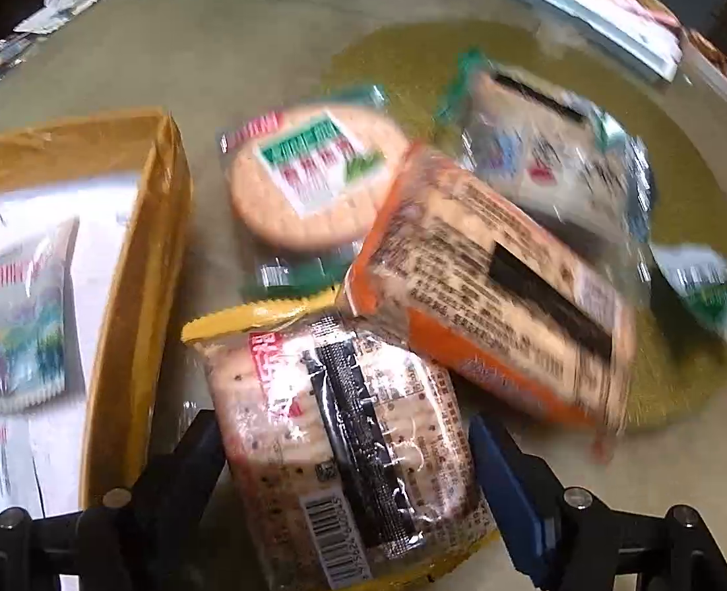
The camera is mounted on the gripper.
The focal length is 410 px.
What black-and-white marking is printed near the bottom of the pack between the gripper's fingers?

A barcode

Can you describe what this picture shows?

A black gripper reaches toward several plastic-wrapped snack packs on a table, with an open box holding another packet on the left.

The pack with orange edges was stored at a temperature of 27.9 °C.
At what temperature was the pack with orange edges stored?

27.9 °C

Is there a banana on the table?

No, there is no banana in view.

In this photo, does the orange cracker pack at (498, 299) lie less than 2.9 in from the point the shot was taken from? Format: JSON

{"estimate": false}

